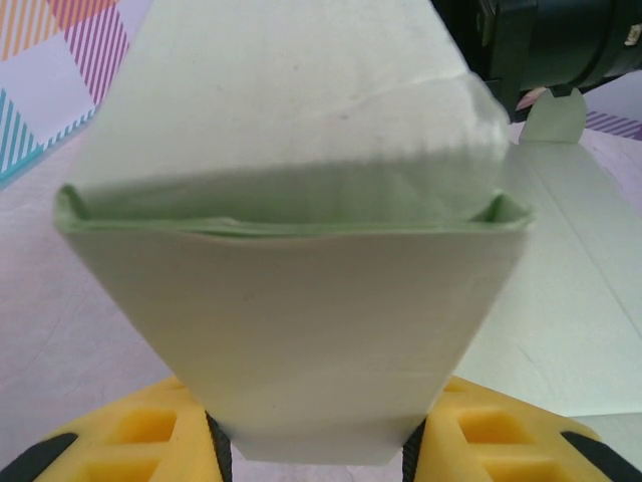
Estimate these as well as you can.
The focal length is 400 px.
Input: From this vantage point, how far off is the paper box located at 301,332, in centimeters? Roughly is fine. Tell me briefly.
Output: From the lens, the paper box located at 301,332 is about 5 centimeters away.
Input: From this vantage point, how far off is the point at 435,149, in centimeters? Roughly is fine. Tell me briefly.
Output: From the lens, the point at 435,149 is about 4 centimeters away.
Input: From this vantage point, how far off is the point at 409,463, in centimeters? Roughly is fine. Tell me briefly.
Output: From the lens, the point at 409,463 is about 8 centimeters away.
